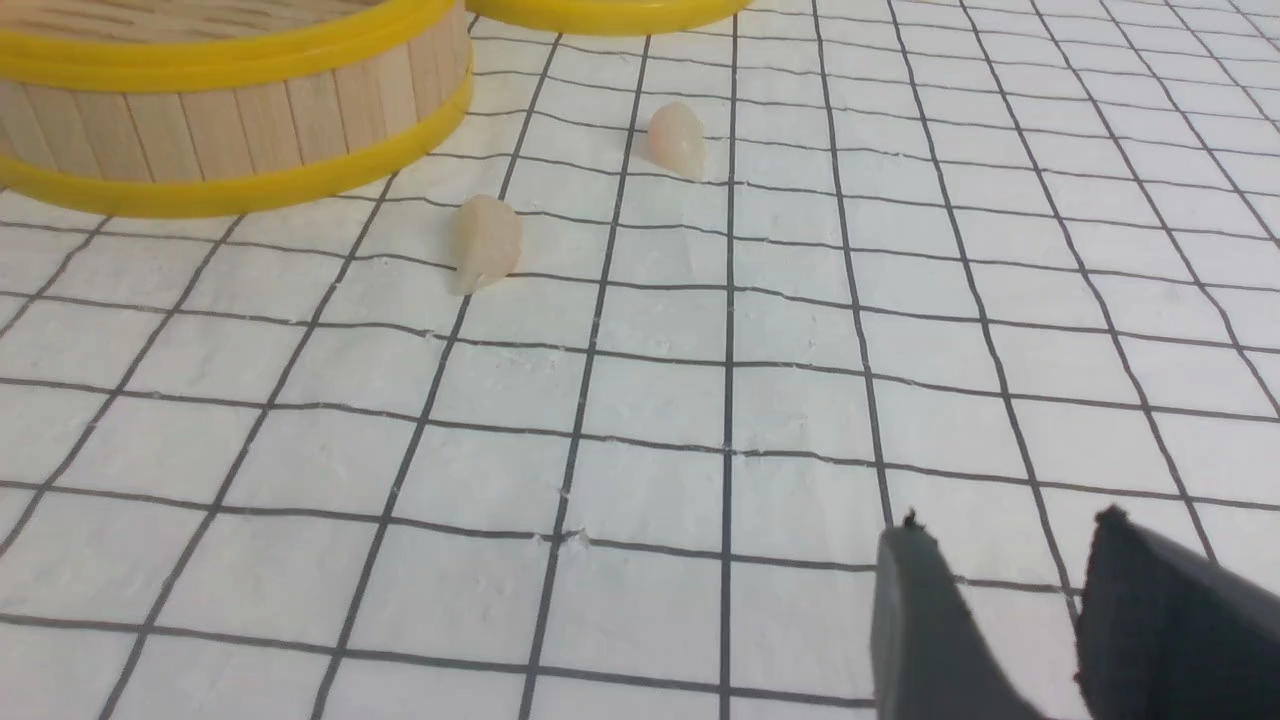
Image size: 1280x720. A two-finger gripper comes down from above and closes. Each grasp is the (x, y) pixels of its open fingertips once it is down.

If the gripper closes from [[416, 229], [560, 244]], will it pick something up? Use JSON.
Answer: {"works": true}

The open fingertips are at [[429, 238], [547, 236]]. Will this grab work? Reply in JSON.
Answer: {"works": true}

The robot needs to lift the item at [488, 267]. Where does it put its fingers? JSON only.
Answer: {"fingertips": [[426, 243], [550, 244]]}

